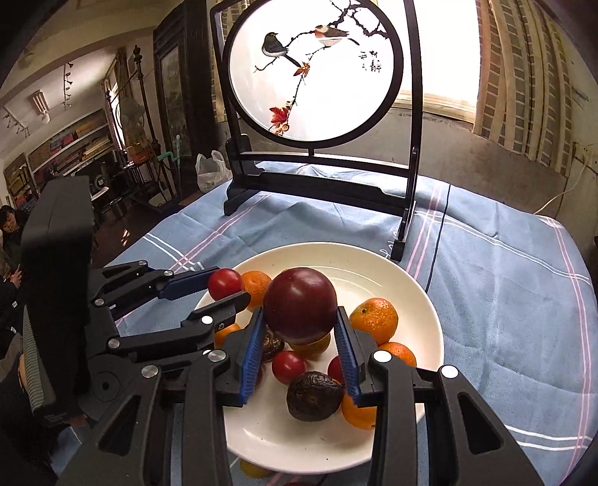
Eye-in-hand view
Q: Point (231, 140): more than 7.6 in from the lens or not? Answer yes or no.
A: yes
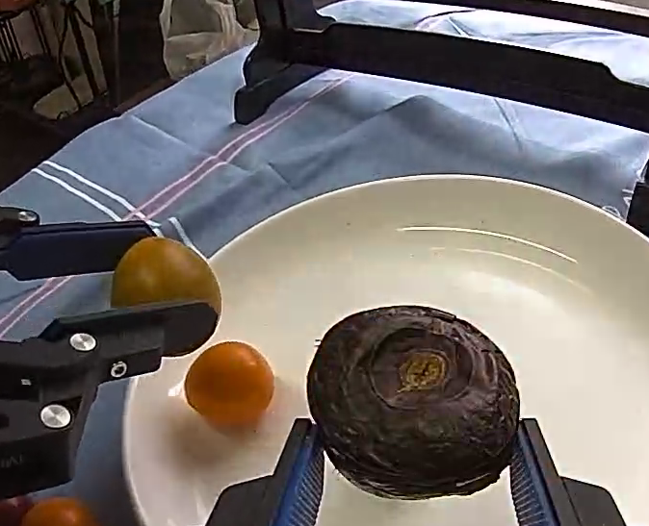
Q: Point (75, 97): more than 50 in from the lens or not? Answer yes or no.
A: yes
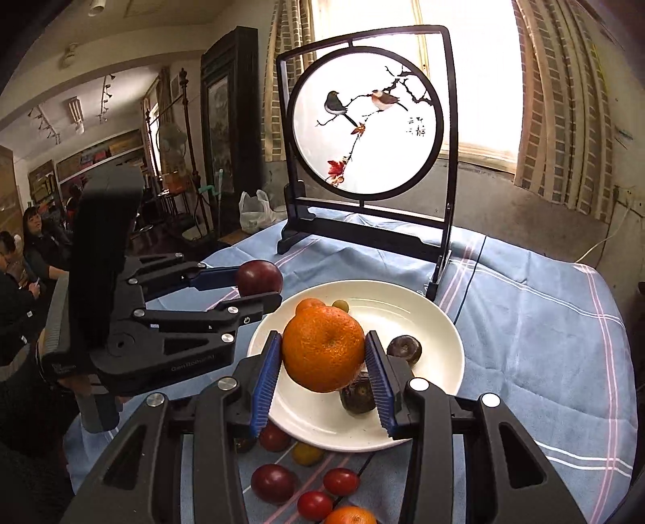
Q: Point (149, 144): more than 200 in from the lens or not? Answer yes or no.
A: no
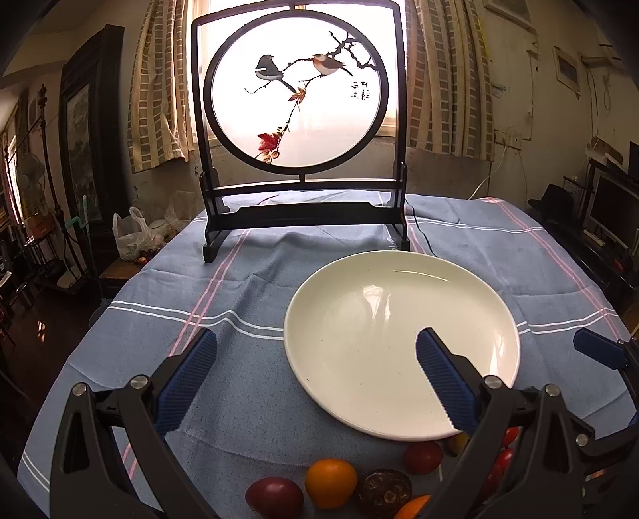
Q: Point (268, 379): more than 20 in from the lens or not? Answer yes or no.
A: no
